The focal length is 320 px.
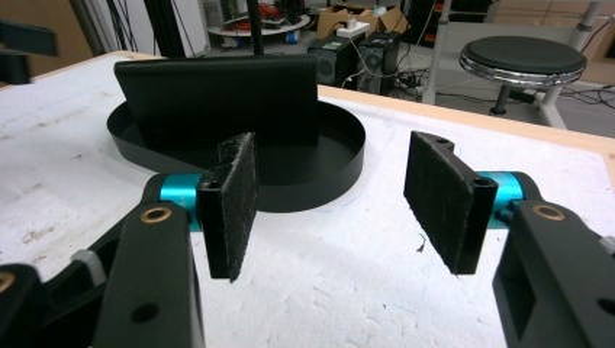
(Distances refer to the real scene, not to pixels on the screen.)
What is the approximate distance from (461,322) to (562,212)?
0.14 m

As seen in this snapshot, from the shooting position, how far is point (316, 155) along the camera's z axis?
32.2 centimetres

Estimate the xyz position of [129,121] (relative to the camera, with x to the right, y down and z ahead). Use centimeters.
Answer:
(-21.6, -6.6, 38.3)

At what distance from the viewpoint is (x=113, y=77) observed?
53.6 cm

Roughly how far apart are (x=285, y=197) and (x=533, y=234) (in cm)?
19.6

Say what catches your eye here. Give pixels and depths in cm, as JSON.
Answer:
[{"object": "wallet", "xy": [218, 99], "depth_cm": 30.3}]

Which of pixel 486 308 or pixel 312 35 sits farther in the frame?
pixel 312 35

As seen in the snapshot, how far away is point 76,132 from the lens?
0.39 metres

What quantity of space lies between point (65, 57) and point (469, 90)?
228.1 cm

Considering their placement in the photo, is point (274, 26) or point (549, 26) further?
point (274, 26)

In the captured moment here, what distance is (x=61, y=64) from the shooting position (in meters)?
1.67

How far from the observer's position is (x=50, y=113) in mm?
433

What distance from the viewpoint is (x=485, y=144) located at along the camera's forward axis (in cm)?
32.9

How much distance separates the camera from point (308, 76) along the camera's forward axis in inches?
11.30

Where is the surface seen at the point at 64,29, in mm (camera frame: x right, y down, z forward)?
(-1283, -768, 1654)

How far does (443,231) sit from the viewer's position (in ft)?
0.30

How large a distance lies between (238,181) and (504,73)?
37.84 inches

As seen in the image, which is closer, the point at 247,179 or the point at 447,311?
the point at 247,179
